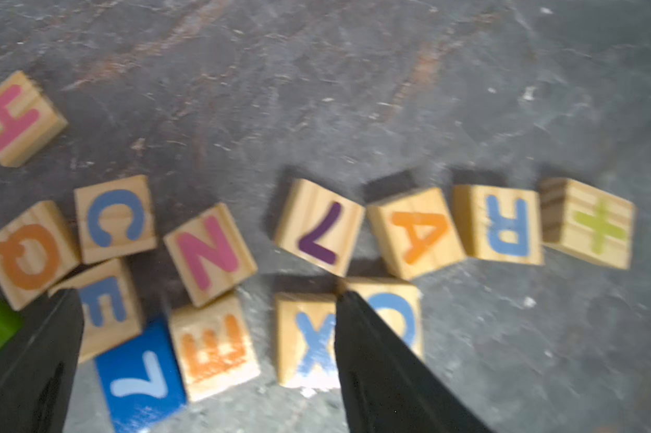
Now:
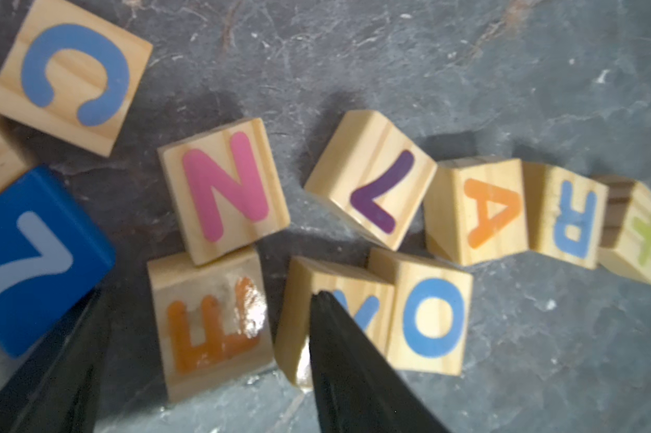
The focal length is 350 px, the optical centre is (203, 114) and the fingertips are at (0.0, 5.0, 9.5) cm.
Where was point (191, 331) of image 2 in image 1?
[198, 353]
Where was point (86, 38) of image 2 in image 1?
[113, 196]
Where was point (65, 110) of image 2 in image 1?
[119, 238]
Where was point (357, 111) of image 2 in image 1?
[298, 179]
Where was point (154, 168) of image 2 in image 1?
[168, 248]
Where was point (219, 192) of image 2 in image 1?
[204, 257]
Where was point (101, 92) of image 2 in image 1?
[132, 218]
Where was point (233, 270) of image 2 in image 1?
[222, 309]
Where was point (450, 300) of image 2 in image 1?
[399, 308]
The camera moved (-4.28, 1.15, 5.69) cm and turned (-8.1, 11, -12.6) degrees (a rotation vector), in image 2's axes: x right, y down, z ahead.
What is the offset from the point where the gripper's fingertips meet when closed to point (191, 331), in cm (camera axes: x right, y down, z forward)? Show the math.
Match in image 1: (198, 353)
Lens distortion: small
Without the rotation = (198, 353) rotated by (8.1, -11, 12.6) degrees = (88, 280)
Shift in x = 88 - 191 = -103 px
Pixels from centre = 88 - 203 = -115 px
Depth = (focal length * move right - pixels from centre * move ahead) / shift = (350 * (-4.28) - (-115) * 5.69) / (-103) = (-1498 - (-654.35)) / (-103) = -843.65 / (-103) = 8.2 cm
Right of the camera ~ -0.3 cm
Down from the camera ~ 4.8 cm
From the fingertips = (right, down, depth) - fingertips = (-0.3, 4.8, 8.2) - (0.0, 5.0, 9.5) = (-0.3, -0.2, -1.3) cm
Would closing now pinch that exact spot? yes
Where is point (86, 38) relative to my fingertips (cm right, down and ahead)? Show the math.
Match in image 1: (113, 196)
Lens distortion: small, but non-square pixels can throw off triangulation
Depth by eye ~ 8.6 cm
Right of the camera = (x - centre x) * depth / focal length = (86 - 203) * 8.6 / 350 = -2.9 cm
Down from the camera = (y - centre y) * depth / focal length = (38 - 114) * 8.6 / 350 = -1.9 cm
From the fingertips = (right, down, depth) - fingertips = (-2.9, -1.9, 8.6) - (0.0, 5.0, 9.5) = (-2.9, -6.9, -0.9) cm
Would closing now pinch that exact spot? no
